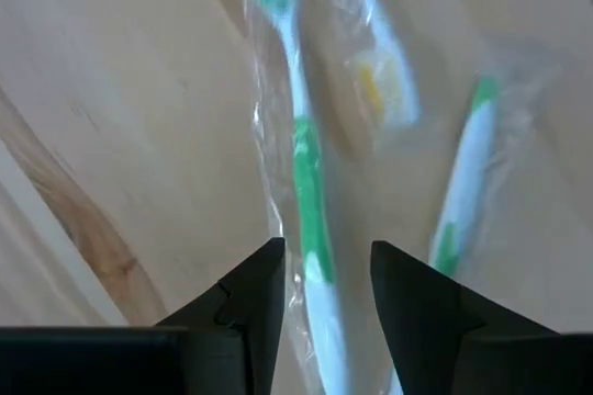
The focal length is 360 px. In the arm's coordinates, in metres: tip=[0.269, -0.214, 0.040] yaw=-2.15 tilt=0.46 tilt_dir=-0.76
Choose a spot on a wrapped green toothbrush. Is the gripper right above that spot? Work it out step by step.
Wrapped green toothbrush: at (313, 236)
Going straight down, the gripper lands at: (318, 257)
Offset right in the image ~ -0.002 m
Offset up in the image ~ 0.008 m
Image right, in the arm's axes = (cos(yaw), sin(yaw)) = (cos(-2.15), sin(-2.15)) = (-0.547, -0.837)
Image up, in the arm's axes = (-sin(yaw), cos(yaw)) = (0.837, -0.547)
Move = offset right * image right + offset up * image up = -0.002 * (-0.547, -0.837) + 0.008 * (0.837, -0.547) = (0.008, -0.003) m
Goal = tip + move = (0.269, -0.214) + (0.008, -0.003) = (0.277, -0.217) m
Distance to move = sqrt(0.008**2 + (-0.003)**2) = 0.009 m
Lined up (within 0.02 m)? 0.009 < 0.02, so yes
